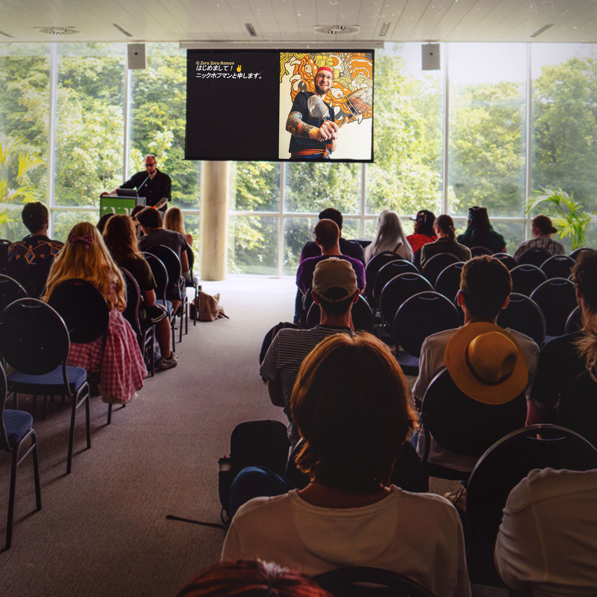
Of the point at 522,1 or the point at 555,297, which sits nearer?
the point at 555,297

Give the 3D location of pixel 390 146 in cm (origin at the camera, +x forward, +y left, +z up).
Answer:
(1007, -166, 274)

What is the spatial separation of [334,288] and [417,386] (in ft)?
1.96

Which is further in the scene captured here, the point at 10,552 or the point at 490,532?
the point at 10,552

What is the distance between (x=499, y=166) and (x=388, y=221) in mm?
5521

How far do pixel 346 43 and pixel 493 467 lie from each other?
9484 millimetres

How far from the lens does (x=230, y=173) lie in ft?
34.3

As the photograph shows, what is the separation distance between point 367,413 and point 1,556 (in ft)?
6.35

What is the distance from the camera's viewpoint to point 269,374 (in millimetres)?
2217

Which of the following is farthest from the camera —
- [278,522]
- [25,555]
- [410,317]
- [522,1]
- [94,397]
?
[522,1]

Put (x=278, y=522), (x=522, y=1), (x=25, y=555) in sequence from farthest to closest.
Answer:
(x=522, y=1)
(x=25, y=555)
(x=278, y=522)

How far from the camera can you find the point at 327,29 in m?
8.83

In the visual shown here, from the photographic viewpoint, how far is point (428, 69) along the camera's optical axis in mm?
9547

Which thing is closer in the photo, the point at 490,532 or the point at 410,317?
the point at 490,532

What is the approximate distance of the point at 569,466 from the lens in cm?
140

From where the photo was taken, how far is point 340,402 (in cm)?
102

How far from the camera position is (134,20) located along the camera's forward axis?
8.80 metres

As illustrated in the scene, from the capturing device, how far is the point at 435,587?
39.9 inches

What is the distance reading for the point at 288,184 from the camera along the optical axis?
34.4ft

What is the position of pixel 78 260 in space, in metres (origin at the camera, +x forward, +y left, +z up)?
(3.48, 1.38, 0.24)

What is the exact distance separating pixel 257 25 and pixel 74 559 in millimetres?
8476

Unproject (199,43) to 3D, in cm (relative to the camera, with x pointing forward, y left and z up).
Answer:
(980, 174, 449)

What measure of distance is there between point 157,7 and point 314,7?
2.32 metres
